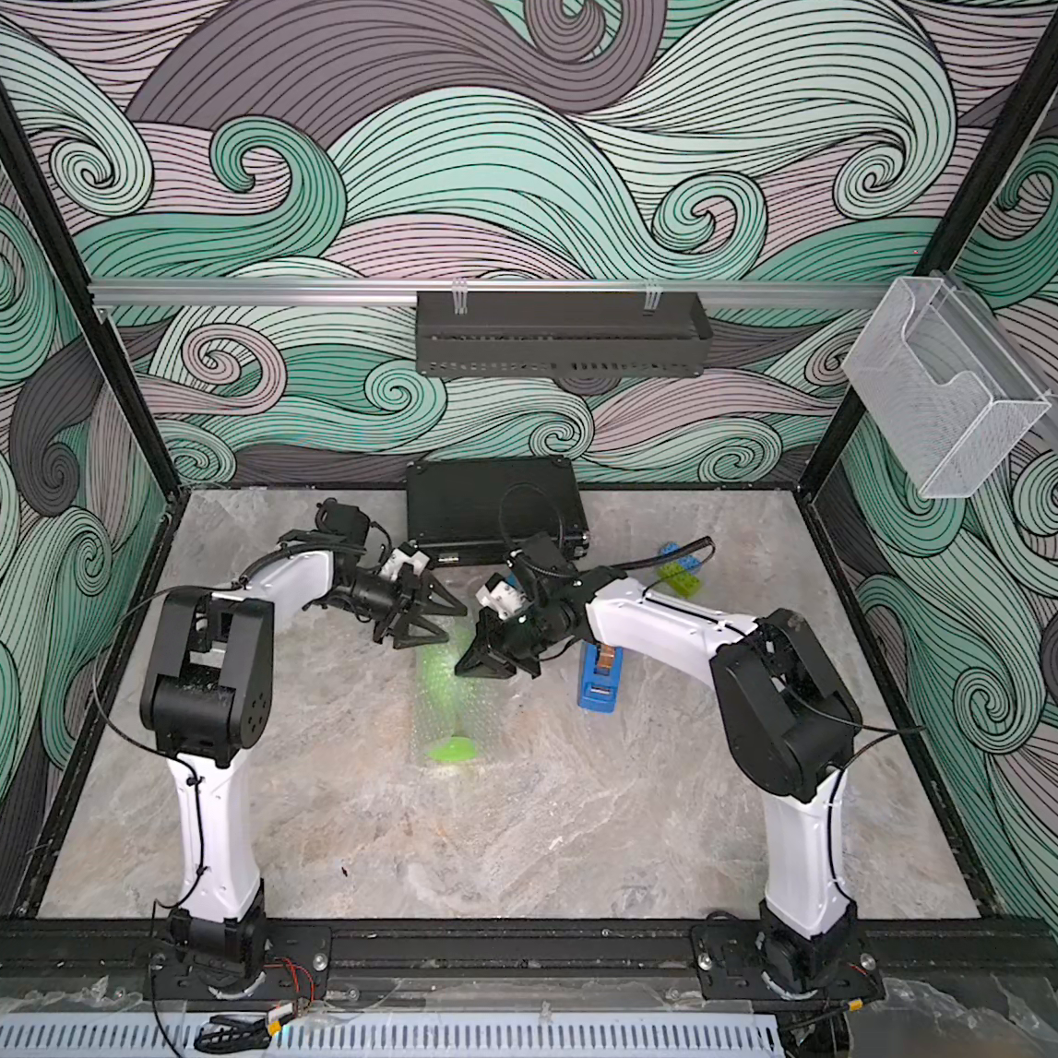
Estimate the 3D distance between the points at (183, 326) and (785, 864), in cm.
105.3
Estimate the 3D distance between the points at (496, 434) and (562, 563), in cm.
46.9
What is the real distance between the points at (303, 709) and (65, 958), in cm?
37.7
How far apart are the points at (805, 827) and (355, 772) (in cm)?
54.8
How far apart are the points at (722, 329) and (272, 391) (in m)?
0.74
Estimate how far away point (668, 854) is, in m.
0.83
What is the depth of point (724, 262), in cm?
96.3
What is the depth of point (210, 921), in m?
0.64
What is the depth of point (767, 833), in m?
0.62
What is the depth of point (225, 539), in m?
1.17
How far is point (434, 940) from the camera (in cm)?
77.6
